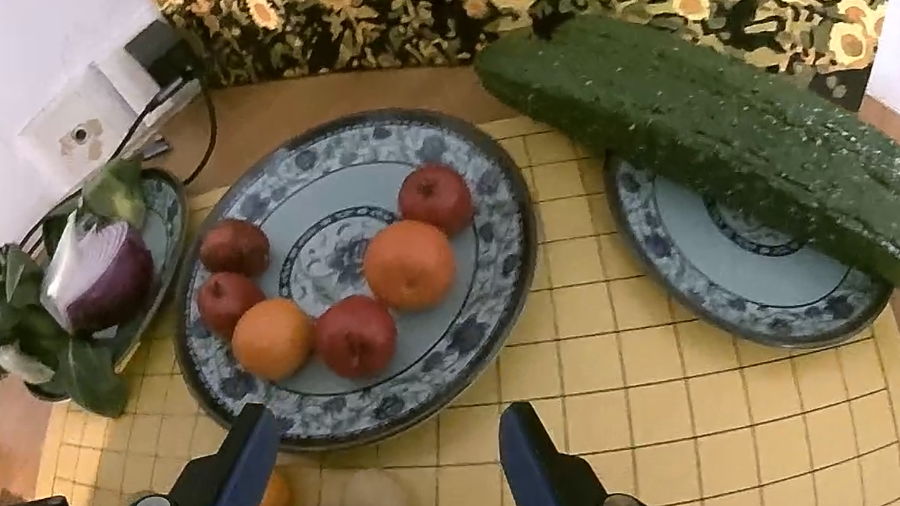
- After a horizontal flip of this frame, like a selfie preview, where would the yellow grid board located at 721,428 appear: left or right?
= left
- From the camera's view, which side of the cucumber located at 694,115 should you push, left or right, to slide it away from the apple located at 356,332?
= left
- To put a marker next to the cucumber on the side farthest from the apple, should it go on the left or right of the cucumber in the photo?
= right
